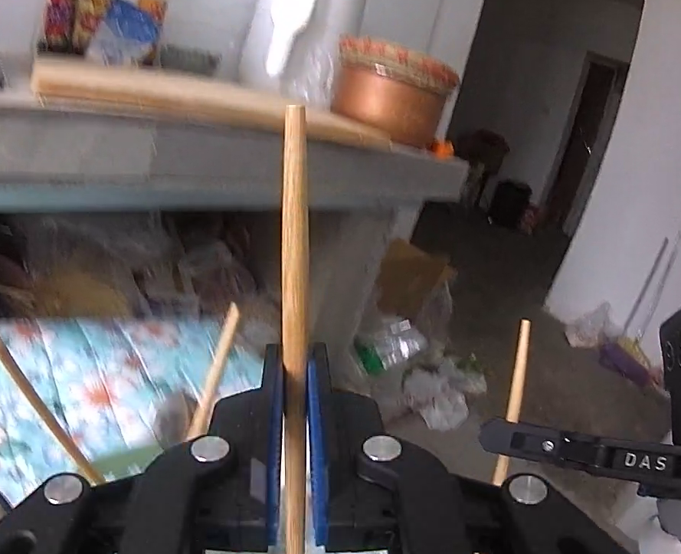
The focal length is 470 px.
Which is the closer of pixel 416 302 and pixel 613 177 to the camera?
pixel 416 302

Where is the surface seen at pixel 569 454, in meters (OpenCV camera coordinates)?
(0.117, 0.091, 0.207)

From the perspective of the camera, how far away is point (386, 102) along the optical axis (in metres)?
0.706

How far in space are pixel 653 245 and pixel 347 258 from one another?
2315mm

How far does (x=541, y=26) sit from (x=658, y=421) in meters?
4.200

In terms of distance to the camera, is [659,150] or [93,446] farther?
[659,150]

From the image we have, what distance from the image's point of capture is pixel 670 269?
220.6 cm

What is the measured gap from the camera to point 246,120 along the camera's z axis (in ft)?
1.580

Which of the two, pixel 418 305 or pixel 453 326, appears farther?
pixel 453 326

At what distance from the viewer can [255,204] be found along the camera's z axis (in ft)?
1.959

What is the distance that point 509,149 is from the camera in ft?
15.754

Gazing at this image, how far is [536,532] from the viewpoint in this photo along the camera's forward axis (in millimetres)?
60

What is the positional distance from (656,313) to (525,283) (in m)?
1.008

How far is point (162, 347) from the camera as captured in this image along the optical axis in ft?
1.690

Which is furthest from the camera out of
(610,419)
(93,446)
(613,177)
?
(613,177)

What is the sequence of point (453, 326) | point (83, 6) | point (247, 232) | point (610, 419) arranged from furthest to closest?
point (453, 326)
point (610, 419)
point (247, 232)
point (83, 6)

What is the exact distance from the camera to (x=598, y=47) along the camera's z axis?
3.937m

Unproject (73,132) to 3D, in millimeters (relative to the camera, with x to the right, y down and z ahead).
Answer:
(-240, -128, 360)

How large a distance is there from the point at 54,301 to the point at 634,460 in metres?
0.730

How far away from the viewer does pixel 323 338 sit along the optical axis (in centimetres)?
89.3

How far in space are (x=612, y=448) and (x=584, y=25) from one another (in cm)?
524.0

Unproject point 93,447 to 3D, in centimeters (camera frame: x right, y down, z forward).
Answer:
(-22.2, 16.3, 37.1)

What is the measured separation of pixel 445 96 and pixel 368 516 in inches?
30.02
